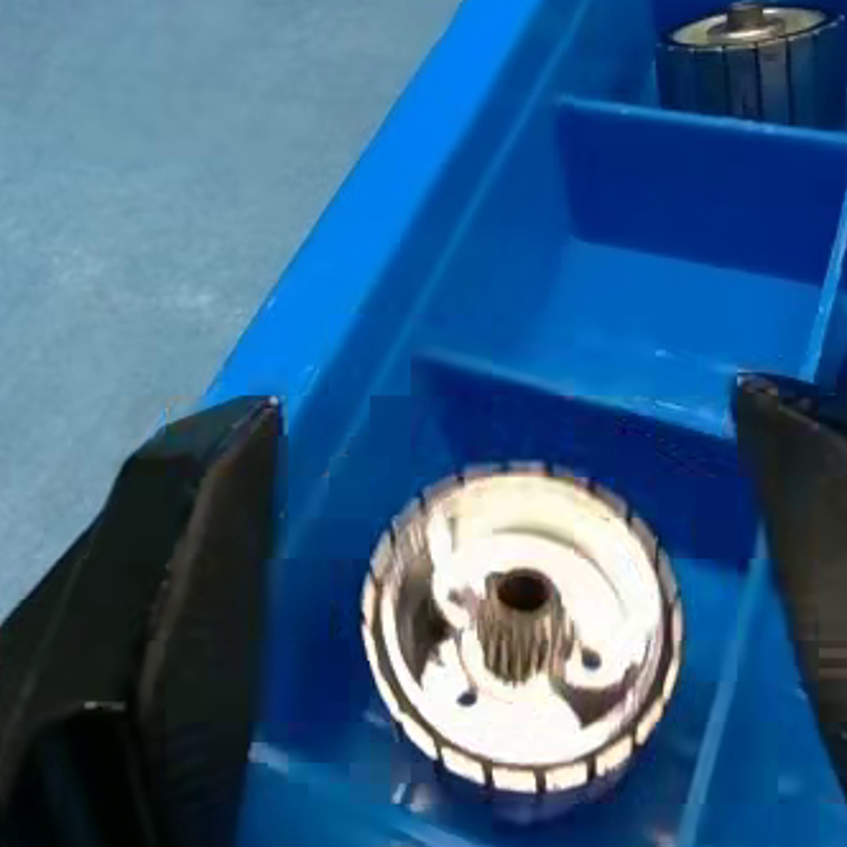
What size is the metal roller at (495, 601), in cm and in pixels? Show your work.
Physical size: about 4.2 cm
Endpoints: (403, 509), (640, 745)
Apparent size = sqrt((640 - 403)^2 + (745 - 509)^2) = 334 px
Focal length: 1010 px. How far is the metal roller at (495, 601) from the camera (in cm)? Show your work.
Distance from the camera = focal length * physical size / apparent size = 1010 * 4.2 / 334 = 12.7 cm
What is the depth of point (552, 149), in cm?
18.7
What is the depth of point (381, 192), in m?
0.150
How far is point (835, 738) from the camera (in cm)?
8.1
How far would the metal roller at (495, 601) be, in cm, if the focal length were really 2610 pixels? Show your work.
Distance from the camera = focal length * physical size / apparent size = 2610 * 4.2 / 334 = 32.8 cm
